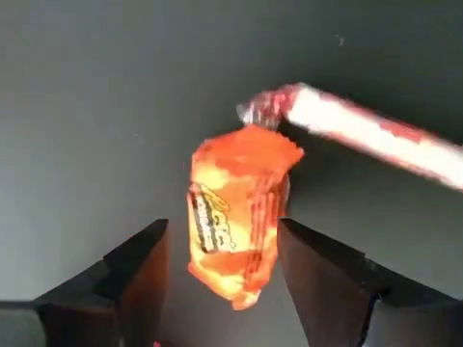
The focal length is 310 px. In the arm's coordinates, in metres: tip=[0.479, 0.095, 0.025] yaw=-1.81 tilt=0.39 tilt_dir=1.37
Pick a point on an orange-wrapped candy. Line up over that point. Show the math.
Orange-wrapped candy: at (233, 222)
Spot straight below the gripper: (231, 231)
Gap right in the image ≈ 0.000 m
Gap up in the image ≈ 0.003 m
Image right, in the arm's axes = (cos(yaw), sin(yaw)) = (cos(-1.81), sin(-1.81)) = (-0.237, -0.972)
Image up, in the arm's axes = (-sin(yaw), cos(yaw)) = (0.972, -0.237)
Move = gap right × image right + gap up × image up = 0.000 × (-0.237, -0.972) + 0.003 × (0.972, -0.237) = (0.003, -0.001) m
Goal = tip + move = (0.479, 0.095) + (0.003, -0.001) = (0.482, 0.094) m
Length of the move = √(0.003² + (-0.001)²) = 0.003 m
Lined up already (within 0.02 m)? 0.003 < 0.02, so yes
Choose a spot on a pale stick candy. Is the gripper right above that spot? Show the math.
Pale stick candy: at (383, 140)
Spot straight below the gripper: (231, 231)
Gap right in the image ≈ 0.042 m
Gap up in the image ≈ 0.034 m
Image right, in the arm's axes = (cos(yaw), sin(yaw)) = (cos(-1.81), sin(-1.81)) = (-0.237, -0.972)
Image up, in the arm's axes = (-sin(yaw), cos(yaw)) = (0.972, -0.237)
Move = gap right × image right + gap up × image up = 0.042 × (-0.237, -0.972) + 0.034 × (0.972, -0.237) = (0.023, -0.049) m
Goal = tip + move = (0.479, 0.095) + (0.023, -0.049) = (0.502, 0.046) m
Length of the move = √(0.023² + (-0.049)²) = 0.054 m
Lined up (within 0.02 m)? 0.054 ≥ 0.02, so no
